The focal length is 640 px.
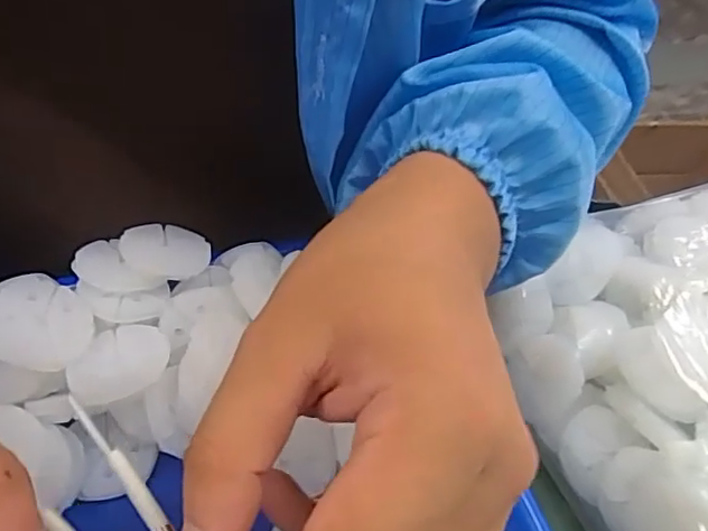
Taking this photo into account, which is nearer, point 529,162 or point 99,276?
point 529,162

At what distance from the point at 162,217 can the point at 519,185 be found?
0.15 metres

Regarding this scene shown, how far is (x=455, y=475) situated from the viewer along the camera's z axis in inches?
5.31

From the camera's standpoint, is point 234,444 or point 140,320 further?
point 140,320

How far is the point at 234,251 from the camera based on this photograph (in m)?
0.29

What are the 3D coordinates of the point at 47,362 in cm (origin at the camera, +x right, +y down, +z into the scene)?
(-11.4, 3.6, 23.2)

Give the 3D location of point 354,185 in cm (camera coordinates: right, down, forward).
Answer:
(0.0, -3.3, 26.0)

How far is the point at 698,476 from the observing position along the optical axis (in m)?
0.23

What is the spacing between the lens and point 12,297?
23.6 cm

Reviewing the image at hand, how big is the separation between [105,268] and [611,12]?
257 millimetres

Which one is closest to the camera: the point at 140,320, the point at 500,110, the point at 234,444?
the point at 234,444

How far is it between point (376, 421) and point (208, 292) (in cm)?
14.1

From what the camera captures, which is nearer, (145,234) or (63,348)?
(63,348)

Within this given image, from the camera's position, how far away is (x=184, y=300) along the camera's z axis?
0.861ft

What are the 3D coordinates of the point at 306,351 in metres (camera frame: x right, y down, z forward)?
(-0.012, 0.021, 0.160)

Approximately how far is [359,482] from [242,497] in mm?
33

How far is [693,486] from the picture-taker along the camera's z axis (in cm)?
23.1

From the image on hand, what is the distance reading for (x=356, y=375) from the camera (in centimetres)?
15.4

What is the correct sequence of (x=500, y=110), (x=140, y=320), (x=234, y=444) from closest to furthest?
1. (x=234, y=444)
2. (x=500, y=110)
3. (x=140, y=320)

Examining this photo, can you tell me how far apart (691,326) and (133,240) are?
0.768 feet

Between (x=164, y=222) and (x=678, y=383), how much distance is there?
224 millimetres

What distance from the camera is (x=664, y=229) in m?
0.35

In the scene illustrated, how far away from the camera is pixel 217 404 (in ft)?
0.52
